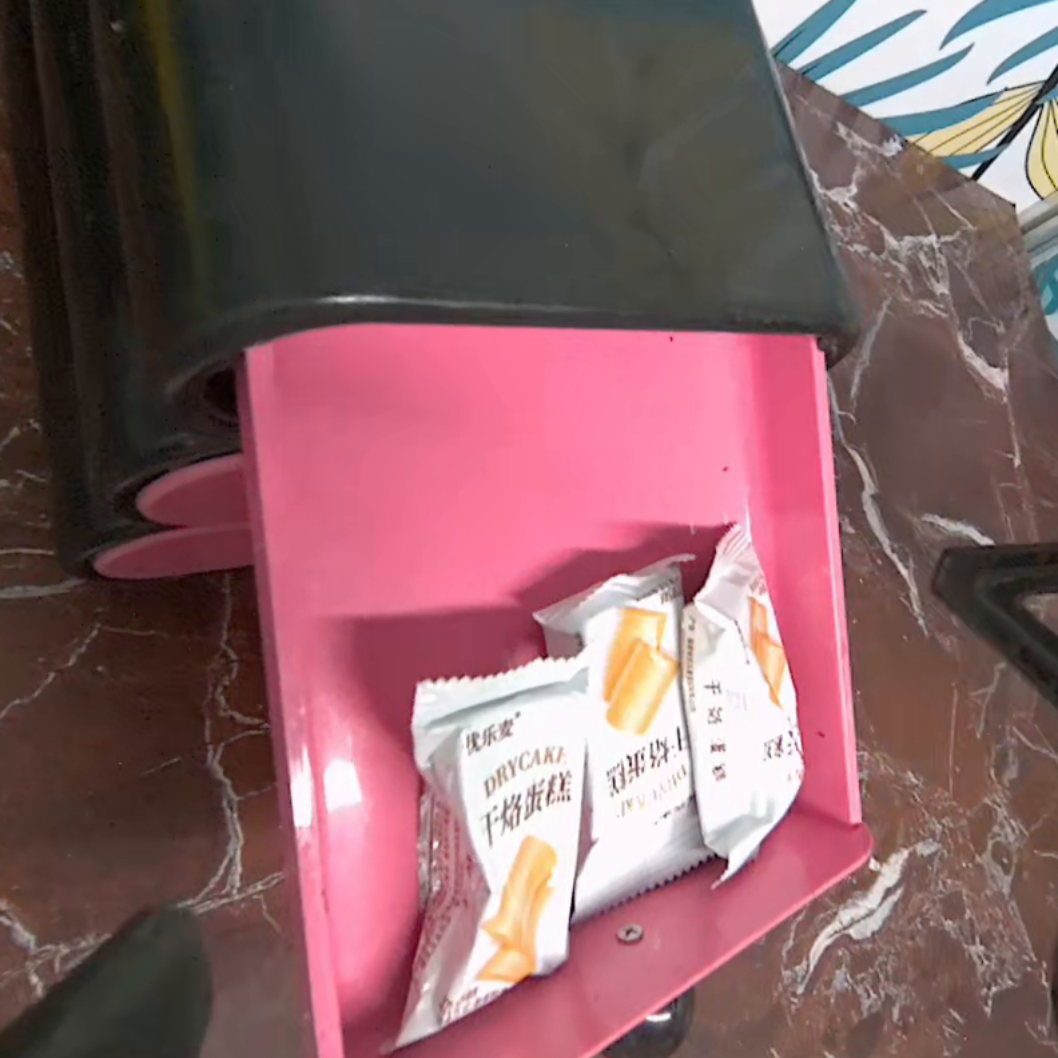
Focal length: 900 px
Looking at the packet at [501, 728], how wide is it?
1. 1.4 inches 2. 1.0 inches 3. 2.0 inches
1
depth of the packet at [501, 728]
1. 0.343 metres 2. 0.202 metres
2
